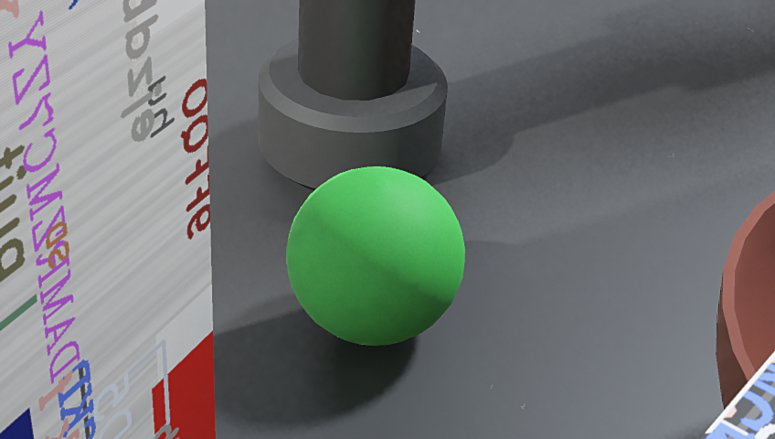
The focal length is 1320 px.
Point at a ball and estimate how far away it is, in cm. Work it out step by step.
Position in the image: (376, 255)
Edges: (335, 176), (415, 335)
Size in pixels = sqrt((415 - 335)^2 + (335 - 176)^2) = 178 px
Physical size: about 5.5 cm
Depth = focal length * physical size / size in pixels = 1320 * 5.5 / 178 = 40.8 cm
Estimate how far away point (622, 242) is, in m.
0.48
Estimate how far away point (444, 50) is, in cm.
58.5
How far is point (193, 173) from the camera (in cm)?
32.5
